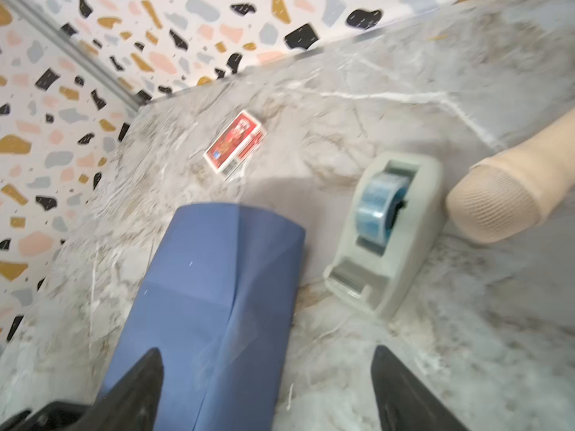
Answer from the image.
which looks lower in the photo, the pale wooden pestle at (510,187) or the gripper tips the gripper tips
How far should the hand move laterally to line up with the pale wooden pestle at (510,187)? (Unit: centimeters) right 14.5 centimeters
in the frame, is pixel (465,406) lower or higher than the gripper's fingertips lower
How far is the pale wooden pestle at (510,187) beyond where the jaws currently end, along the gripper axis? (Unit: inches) 3.3 inches
